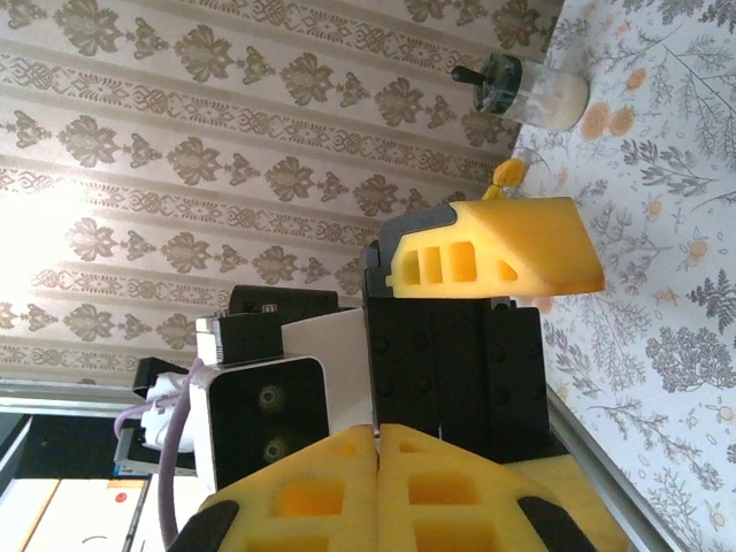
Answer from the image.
[INFO] pixel <274, 41> camera range (centimetres): 59.2
[INFO] greater camera distance (pixel <262, 25>, pixel <381, 156>): pixel <381, 156>
[INFO] pixel <292, 355>/pixel <200, 246> closer to camera: pixel <292, 355>
[INFO] direct distance pixel <589, 170>–pixel <350, 191> (centimetres): 34.5
[INFO] 3D distance between pixel <262, 25> and pixel <200, 246> (centimetres): 32.7
[INFO] viewer distance to pixel <350, 191> (centimetres): 69.4
[INFO] 3D distance between pixel <274, 41> and pixel <381, 156> (centimetres): 21.4
[INFO] distance from camera to pixel <589, 170> (centimetres): 47.4
